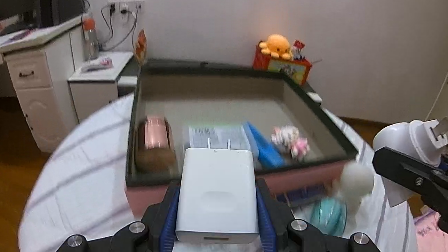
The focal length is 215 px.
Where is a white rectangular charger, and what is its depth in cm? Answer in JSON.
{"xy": [216, 194], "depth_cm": 10.1}
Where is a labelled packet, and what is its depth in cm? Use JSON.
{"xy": [216, 136], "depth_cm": 25.9}
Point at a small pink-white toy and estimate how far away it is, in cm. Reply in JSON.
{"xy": [291, 140], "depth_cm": 28.0}
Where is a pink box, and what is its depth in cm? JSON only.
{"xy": [310, 176], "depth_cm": 23.0}
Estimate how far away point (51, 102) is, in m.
0.856
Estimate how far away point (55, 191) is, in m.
0.193
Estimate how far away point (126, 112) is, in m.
0.328
